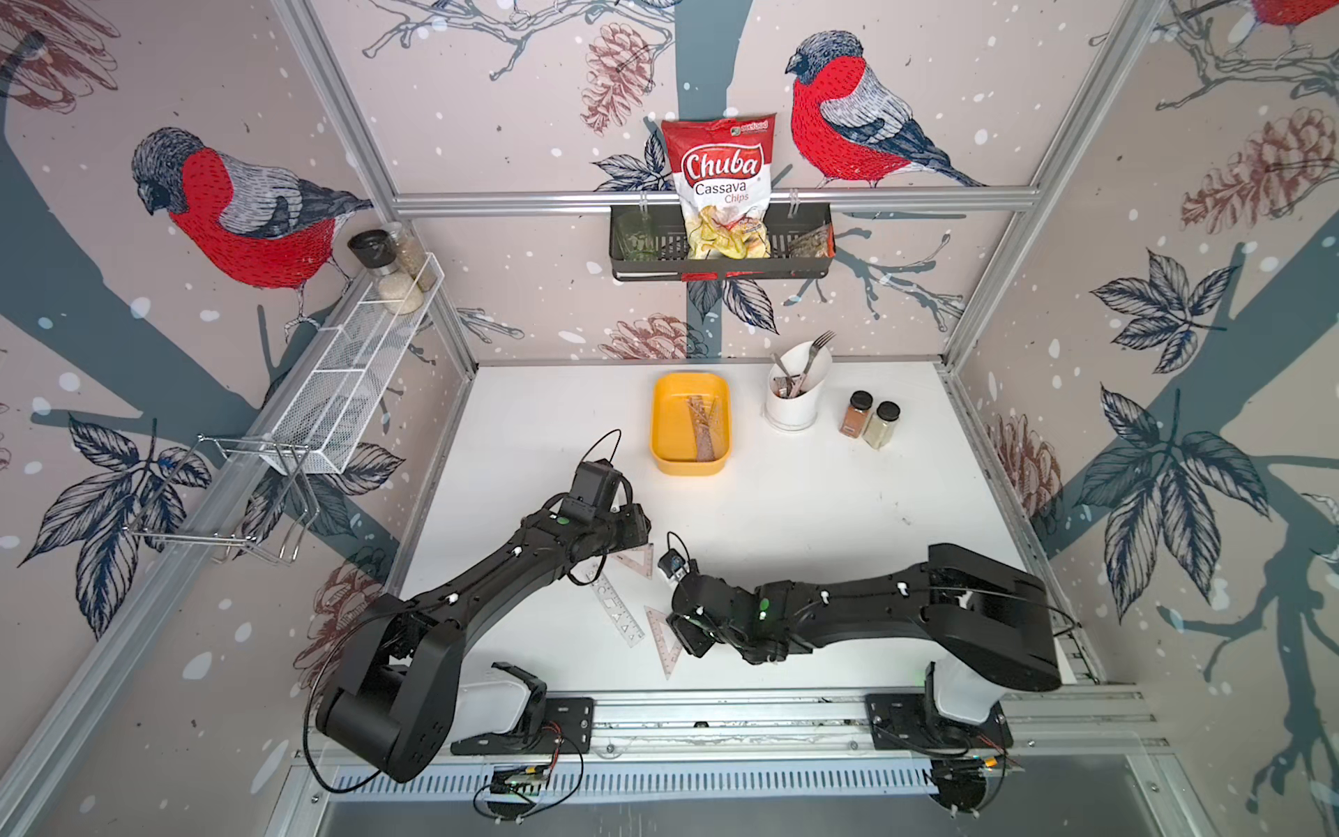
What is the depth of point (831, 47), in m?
0.795
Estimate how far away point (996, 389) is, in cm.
110.7
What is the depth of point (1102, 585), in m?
0.836
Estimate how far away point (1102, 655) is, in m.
0.840
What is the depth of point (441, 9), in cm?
74.8
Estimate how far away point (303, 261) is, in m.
0.771
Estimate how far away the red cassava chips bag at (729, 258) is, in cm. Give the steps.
Actual size ~ 13.9 cm
Opposite edges: (690, 259), (768, 257)
Apparent size = sqrt((768 - 690)**2 + (259 - 257)**2) = 78 px
Focal length ~ 510 px
Distance from the camera = focal length * actual size / apparent size = 510 * 13.9 / 78 = 90.9 cm
